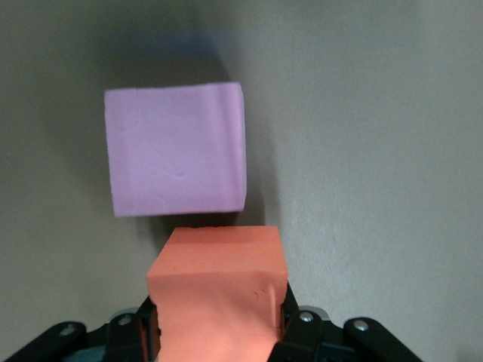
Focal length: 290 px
| the pink block at (176, 139) breadth (cm) | 6.5 |
| the orange block at (216, 279) depth estimate (cm) | 12.2 |
